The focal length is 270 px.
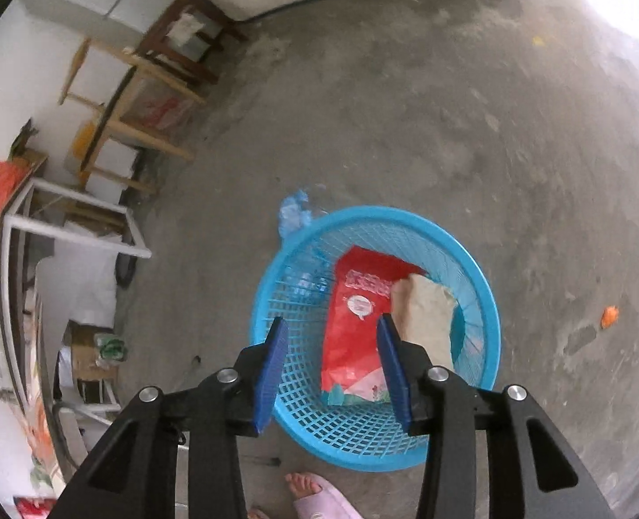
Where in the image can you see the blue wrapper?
[295,211]

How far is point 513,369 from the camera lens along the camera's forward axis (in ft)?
0.919

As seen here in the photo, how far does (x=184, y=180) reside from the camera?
35.56 inches

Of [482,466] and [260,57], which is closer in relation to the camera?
[482,466]

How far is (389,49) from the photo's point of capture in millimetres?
481

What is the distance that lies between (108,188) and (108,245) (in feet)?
2.577

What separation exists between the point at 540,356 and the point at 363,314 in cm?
26.2

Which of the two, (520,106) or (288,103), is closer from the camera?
(520,106)

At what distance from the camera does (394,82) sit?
1.504 feet

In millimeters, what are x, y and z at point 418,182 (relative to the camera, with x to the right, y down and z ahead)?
(157, -123, 405)

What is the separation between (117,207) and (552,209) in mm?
1742

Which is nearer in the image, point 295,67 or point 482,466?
point 482,466

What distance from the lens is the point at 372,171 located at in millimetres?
458

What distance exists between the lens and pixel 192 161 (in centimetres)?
89.7

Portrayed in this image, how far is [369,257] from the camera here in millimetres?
281

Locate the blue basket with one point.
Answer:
(484, 293)

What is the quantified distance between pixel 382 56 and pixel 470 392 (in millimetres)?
668

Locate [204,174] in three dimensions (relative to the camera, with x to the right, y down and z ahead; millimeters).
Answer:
(-376, -275, 807)

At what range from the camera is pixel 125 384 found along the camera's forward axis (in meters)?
1.075
